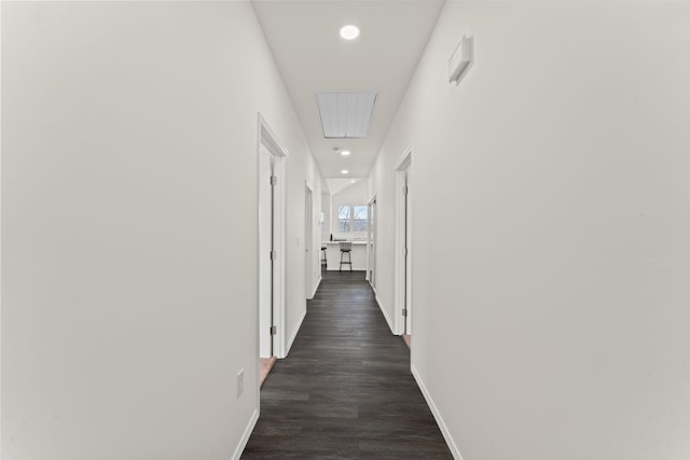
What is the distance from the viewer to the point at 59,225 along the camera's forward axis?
694 mm

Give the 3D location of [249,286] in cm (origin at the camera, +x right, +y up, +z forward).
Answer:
(-59, -35, 204)

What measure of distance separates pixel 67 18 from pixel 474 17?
5.16ft

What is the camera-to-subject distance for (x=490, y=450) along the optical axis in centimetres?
140

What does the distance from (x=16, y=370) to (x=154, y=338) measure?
0.42m

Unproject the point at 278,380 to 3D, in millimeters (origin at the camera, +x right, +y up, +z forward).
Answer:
(-553, -1259, 2754)

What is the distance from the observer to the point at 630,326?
0.74m

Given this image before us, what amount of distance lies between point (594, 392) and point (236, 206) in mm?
1660

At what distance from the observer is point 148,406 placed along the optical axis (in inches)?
39.2

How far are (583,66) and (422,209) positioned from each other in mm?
1801

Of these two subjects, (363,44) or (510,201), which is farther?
(363,44)

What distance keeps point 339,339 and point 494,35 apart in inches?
128

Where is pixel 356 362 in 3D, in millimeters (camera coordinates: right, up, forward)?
(108, -1260, 3137)

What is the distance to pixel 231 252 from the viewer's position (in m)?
1.74

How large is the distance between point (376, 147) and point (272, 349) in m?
3.55

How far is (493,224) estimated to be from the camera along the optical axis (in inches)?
54.6

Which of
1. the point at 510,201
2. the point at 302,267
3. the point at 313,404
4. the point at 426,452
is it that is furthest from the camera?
the point at 302,267

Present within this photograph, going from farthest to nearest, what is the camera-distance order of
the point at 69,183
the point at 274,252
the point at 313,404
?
the point at 274,252
the point at 313,404
the point at 69,183

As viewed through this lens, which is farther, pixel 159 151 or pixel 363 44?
pixel 363 44

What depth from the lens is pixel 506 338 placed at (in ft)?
4.19

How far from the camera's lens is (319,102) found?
11.9 feet

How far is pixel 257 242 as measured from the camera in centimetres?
220
